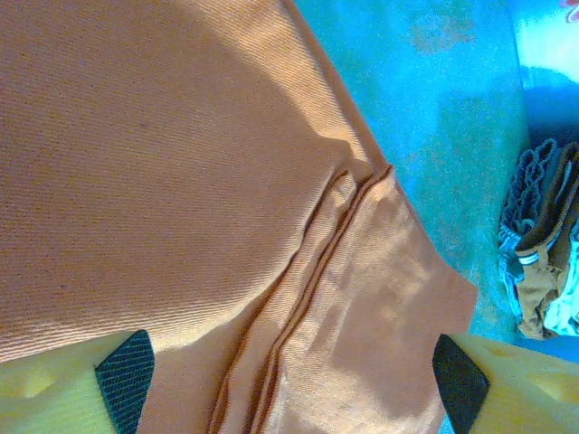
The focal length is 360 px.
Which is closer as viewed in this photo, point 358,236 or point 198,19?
point 198,19

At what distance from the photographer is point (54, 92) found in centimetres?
12.7

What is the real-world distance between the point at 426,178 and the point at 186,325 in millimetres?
275

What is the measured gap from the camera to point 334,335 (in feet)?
0.81

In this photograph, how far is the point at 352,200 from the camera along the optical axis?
0.24 meters

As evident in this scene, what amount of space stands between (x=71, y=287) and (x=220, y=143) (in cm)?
9.0

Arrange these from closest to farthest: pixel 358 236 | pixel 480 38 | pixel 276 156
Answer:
pixel 276 156 < pixel 358 236 < pixel 480 38

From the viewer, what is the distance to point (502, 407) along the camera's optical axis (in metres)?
0.06

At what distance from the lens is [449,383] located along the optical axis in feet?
0.27

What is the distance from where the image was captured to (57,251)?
127 millimetres

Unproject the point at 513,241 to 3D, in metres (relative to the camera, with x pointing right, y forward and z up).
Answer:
(0.328, 0.517, -0.037)

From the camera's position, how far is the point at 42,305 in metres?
0.12

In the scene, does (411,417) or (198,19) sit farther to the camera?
(411,417)

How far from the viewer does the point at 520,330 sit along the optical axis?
2.372 ft

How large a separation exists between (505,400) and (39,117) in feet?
0.52

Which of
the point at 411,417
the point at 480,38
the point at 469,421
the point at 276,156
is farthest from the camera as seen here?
the point at 480,38

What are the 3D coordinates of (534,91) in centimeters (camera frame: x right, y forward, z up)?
(37.0, 53.1, 18.9)

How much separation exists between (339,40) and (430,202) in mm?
198

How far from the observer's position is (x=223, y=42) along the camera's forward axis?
168mm

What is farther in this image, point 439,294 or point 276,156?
point 439,294

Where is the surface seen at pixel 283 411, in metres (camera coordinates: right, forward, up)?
(-0.004, 0.220, -0.122)

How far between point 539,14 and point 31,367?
23.50 inches

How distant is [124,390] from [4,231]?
77 mm
